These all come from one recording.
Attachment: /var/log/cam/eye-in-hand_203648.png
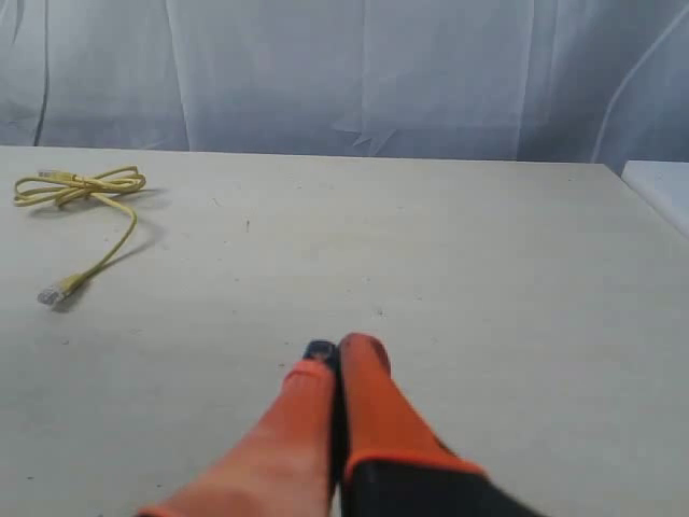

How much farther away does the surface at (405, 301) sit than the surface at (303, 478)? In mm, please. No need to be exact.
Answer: 370 mm farther.
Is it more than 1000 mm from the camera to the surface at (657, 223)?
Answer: nope
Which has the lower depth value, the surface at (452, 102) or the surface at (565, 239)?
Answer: The closer one is the surface at (565, 239).
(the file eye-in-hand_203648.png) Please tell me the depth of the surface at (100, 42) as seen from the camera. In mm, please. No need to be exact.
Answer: About 692 mm from the camera.
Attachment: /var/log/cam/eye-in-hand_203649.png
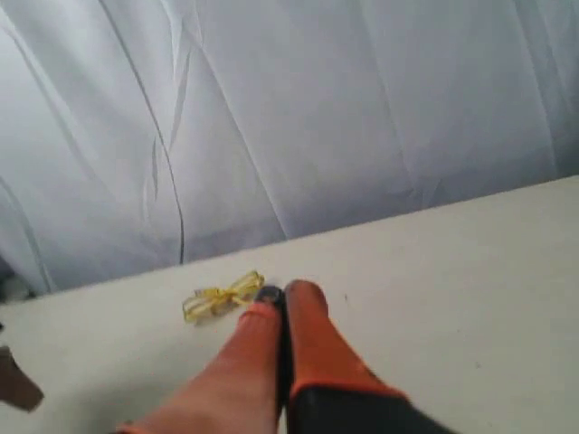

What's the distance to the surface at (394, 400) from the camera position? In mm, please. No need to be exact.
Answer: 69 mm, roughly.
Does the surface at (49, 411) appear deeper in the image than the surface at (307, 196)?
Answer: nope
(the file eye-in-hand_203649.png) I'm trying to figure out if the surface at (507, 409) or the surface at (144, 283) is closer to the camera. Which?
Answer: The surface at (507, 409), it seems.
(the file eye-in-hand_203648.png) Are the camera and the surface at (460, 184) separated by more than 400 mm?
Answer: yep
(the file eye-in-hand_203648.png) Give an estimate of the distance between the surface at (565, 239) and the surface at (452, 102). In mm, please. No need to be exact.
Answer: About 277 mm.
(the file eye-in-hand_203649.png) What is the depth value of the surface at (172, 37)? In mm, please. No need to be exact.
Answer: I'd estimate 682 mm.
